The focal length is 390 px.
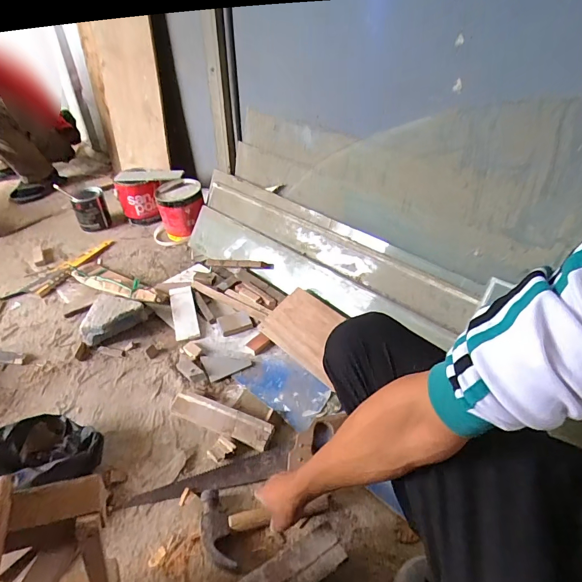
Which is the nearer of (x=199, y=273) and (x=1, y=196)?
(x=199, y=273)

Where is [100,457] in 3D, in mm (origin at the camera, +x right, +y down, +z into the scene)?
(-351, 306, 715)

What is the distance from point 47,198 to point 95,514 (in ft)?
4.981

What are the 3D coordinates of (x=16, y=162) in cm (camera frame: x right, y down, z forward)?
(-102.2, -47.7, 144.7)

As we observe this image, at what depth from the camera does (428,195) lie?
2.589ft

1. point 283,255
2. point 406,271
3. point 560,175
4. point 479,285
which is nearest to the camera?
point 560,175

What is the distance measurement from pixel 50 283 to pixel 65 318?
162 mm

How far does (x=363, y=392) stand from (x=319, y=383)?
0.360 m

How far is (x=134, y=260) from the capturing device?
1198 mm

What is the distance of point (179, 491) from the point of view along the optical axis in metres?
0.697

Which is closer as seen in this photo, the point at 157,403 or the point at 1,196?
the point at 157,403

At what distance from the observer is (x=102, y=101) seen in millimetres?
1455

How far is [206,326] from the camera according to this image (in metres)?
0.982

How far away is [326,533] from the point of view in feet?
1.914

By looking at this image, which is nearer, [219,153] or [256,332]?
[256,332]

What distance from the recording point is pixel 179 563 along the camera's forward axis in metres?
0.611

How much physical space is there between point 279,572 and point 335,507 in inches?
5.67

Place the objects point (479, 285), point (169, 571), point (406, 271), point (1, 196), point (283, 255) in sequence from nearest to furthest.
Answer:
point (169, 571) → point (479, 285) → point (406, 271) → point (283, 255) → point (1, 196)

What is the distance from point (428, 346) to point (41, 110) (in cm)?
169.5

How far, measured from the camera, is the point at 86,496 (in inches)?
15.34

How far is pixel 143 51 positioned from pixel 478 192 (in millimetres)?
972

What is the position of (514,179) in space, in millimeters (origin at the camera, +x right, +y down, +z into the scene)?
(412, -205, 715)

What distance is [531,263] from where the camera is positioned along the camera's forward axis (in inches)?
28.52
